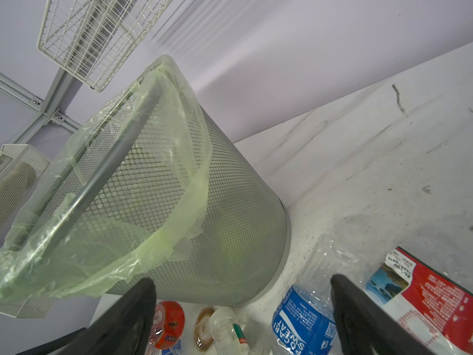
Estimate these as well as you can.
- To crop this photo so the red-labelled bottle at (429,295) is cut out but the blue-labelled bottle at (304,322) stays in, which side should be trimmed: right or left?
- Right.
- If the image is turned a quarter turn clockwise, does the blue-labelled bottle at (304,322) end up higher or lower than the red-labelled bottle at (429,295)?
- Higher.
